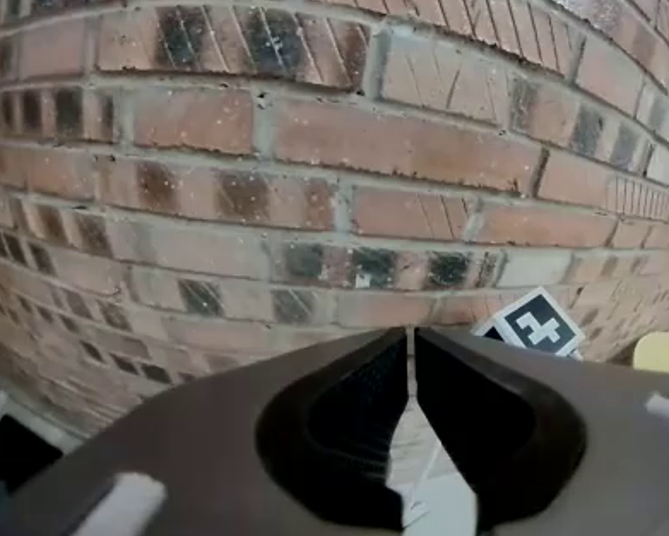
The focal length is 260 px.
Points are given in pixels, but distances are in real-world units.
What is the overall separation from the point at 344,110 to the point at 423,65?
0.07 meters

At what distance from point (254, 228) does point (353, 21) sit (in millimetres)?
186

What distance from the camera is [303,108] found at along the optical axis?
172mm

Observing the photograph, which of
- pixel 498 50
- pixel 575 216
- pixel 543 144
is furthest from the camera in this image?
pixel 575 216

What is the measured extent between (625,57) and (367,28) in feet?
0.91

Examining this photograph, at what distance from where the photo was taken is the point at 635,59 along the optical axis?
8.9 centimetres

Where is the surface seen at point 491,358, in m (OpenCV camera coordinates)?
(0.047, 0.031, 0.071)

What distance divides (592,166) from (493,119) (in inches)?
5.99

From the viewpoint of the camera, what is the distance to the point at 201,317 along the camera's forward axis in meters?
0.31

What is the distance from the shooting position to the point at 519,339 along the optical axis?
0.600 feet

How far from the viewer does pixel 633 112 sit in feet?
0.41

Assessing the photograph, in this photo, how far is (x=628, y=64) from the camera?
0.10m

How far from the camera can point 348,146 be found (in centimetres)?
18.8

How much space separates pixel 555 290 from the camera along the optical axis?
0.29 metres

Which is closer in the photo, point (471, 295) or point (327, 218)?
point (327, 218)

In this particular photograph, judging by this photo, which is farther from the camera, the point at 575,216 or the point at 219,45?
the point at 575,216

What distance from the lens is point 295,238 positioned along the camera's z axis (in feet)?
0.79

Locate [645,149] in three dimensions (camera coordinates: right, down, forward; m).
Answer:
(0.384, -0.130, 0.148)

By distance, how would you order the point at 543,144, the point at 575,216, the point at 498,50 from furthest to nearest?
the point at 575,216 > the point at 543,144 > the point at 498,50

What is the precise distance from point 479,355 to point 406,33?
20.4 centimetres

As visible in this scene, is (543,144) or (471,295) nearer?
(543,144)

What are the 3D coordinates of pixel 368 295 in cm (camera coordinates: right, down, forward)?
(3.6, 3.0, 28.0)

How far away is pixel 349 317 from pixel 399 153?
0.621 feet
